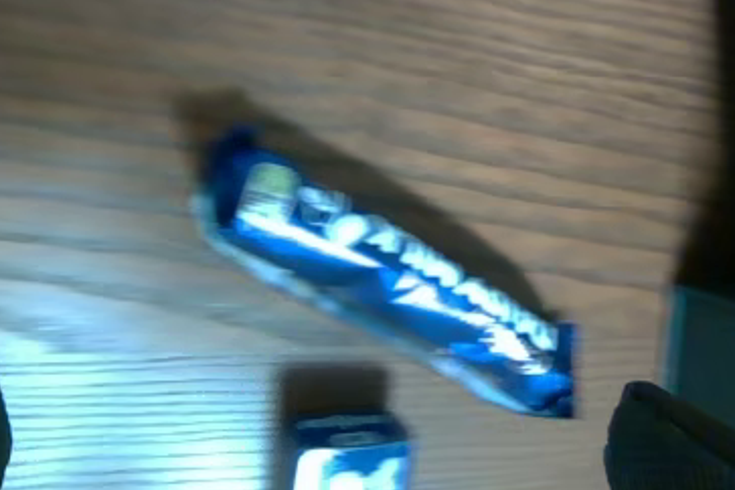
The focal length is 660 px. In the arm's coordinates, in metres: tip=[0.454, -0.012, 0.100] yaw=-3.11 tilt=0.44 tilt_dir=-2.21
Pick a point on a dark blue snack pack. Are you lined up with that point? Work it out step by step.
Dark blue snack pack: pixel (318, 246)
Going straight down, the gripper lands at: (197, 255)
Gap right in the image ≈ 0.029 m
Gap up in the image ≈ 0.007 m
Image right, in the arm's axes = (cos(yaw), sin(yaw)) = (cos(-3.11), sin(-3.11)) = (-1.000, -0.032)
Image up, in the arm's axes = (-sin(yaw), cos(yaw)) = (0.032, -1.000)
Move = gap right × image right + gap up × image up = 0.029 × (-1.000, -0.032) + 0.007 × (0.032, -1.000) = (-0.029, -0.008) m
Target = tip + move = (0.454, -0.012) + (-0.029, -0.008) = (0.425, -0.020) m
Length of the move = √((-0.029)² + (-0.008)²) = 0.030 m
Lined up (within 0.02 m)? 0.030 ≥ 0.02, so no
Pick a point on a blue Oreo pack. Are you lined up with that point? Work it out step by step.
Blue Oreo pack: pixel (349, 446)
Going straight down, the gripper lands at: (197, 255)
Gap right in the image ≈ 0.041 m
Gap up in the image ≈ -0.056 m
Image right, in the arm's axes = (cos(yaw), sin(yaw)) = (cos(-3.11), sin(-3.11)) = (-1.000, -0.032)
Image up, in the arm's axes = (-sin(yaw), cos(yaw)) = (0.032, -1.000)
Move = gap right × image right + gap up × image up = 0.041 × (-1.000, -0.032) + (-0.056) × (0.032, -1.000) = (-0.043, 0.055) m
Target = tip + move = (0.454, -0.012) + (-0.043, 0.055) = (0.411, 0.043) m
Length of the move = √((-0.043)² + 0.055²) = 0.070 m
Lined up (within 0.02 m)? 0.070 ≥ 0.02, so no
